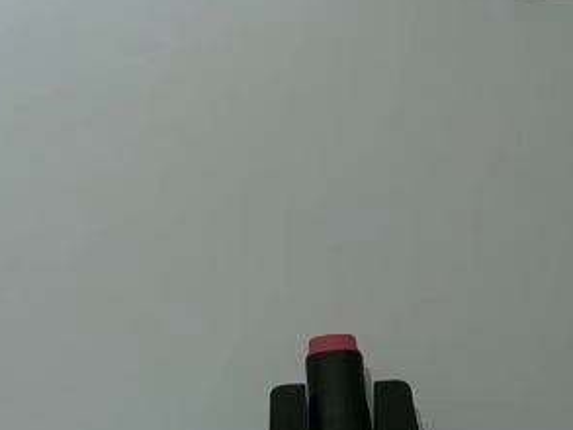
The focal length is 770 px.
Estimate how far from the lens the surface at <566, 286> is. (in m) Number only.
0.212
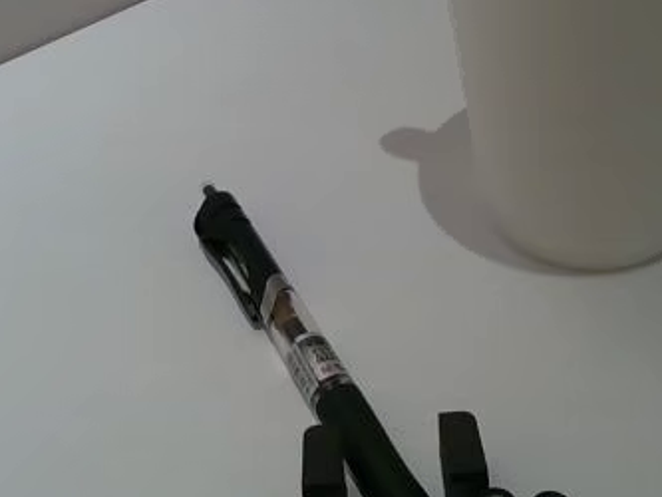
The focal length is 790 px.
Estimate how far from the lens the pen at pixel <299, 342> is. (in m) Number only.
0.224
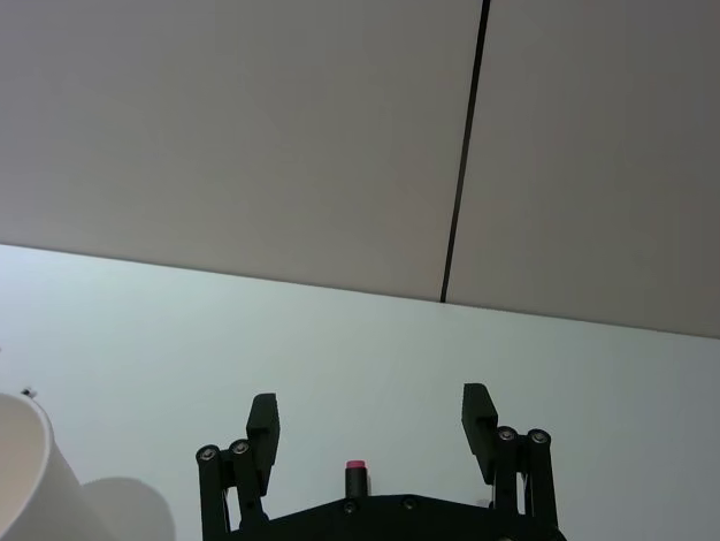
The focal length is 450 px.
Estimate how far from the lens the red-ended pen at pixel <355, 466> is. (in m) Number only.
0.283
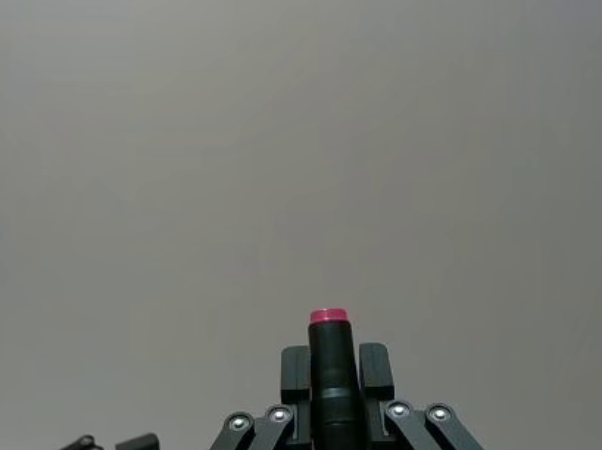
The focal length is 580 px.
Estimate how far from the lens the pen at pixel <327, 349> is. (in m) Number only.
0.153
